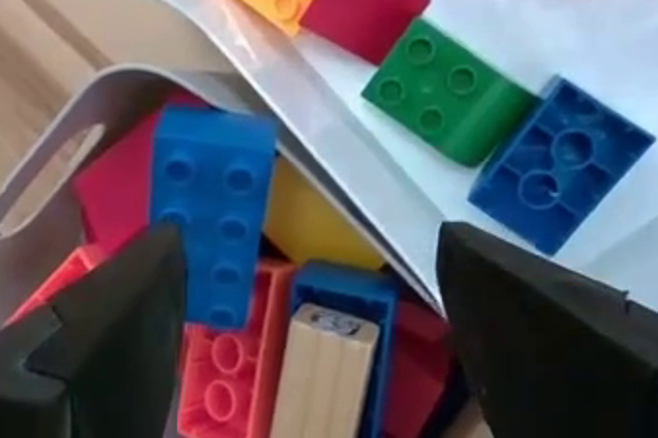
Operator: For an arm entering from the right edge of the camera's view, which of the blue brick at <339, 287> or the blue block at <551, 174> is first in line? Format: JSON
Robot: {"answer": "the blue block"}
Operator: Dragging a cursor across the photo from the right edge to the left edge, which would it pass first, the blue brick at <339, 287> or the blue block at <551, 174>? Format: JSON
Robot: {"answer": "the blue block"}
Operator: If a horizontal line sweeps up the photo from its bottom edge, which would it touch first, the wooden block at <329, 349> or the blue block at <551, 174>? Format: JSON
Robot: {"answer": "the wooden block"}
